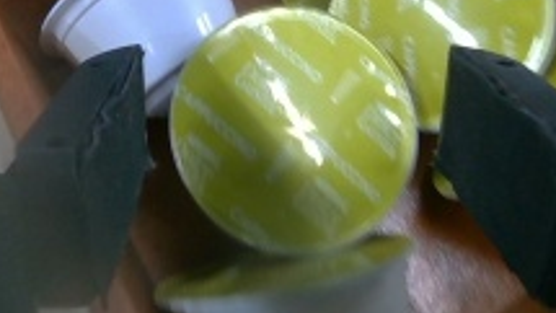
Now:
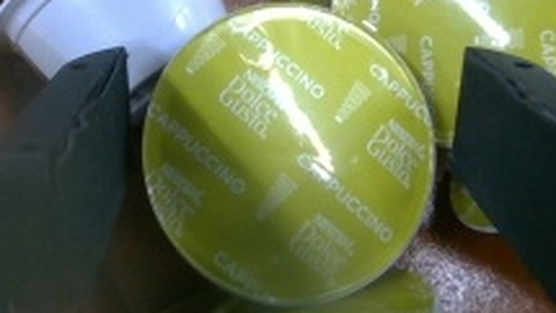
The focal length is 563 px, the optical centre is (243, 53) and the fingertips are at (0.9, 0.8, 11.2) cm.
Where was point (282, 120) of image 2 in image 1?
[287, 99]
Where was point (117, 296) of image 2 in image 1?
[142, 269]
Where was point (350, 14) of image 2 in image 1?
[343, 18]
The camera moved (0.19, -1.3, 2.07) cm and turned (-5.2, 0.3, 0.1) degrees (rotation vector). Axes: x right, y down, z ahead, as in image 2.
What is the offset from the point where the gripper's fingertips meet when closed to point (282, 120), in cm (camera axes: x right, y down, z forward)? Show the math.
Match in image 1: (287, 99)
Lens distortion: small
Without the rotation = (287, 99) rotated by (5.2, -0.3, -0.1) degrees = (284, 48)
Shift in y = 48 - 120 = -72 px
Pixels from centre = 48 - 53 = -5 px
Depth = (focal length · move down - pixels from centre · move ahead) / shift = (563 · (-1.3) - (-5) · 2.07) / (-72) = (-731.9 - (-10.35)) / (-72) = -721.55 / (-72) = 10.0 cm
Right of the camera = (x - centre x) · depth / focal length = (282 - 243) · 10.0 / 563 = 0.7 cm
Down from the camera = (y - centre y) · depth / focal length = (120 - 53) · 10.0 / 563 = 1.2 cm
Offset = (right, down, depth) - fingertips = (0.7, 1.2, 10.0) - (0.9, 0.8, 11.2) = (-0.2, 0.4, -1.2) cm
Between the fingers? yes
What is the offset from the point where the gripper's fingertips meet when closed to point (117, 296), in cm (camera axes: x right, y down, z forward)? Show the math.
Match in image 1: (142, 269)
Lens distortion: small
Without the rotation = (142, 269) rotated by (5.2, -0.3, -0.1) degrees = (142, 213)
Shift in y = 213 - 296 = -83 px
Pixels from centre = 213 - 53 = 160 px
Depth = (focal length · move down - pixels from centre · move ahead) / shift = (563 · (-1.3) - 160 · 2.07) / (-83) = (-731.9 - 331.2) / (-83) = -1063.1 / (-83) = 12.8 cm
Right of the camera = (x - centre x) · depth / focal length = (117 - 243) · 12.8 / 563 = -2.9 cm
Down from the camera = (y - centre y) · depth / focal length = (296 - 53) · 12.8 / 563 = 5.5 cm
Offset = (right, down, depth) - fingertips = (-2.9, 5.5, 12.8) - (0.9, 0.8, 11.2) = (-3.8, 4.7, 1.6) cm
Between the fingers? no
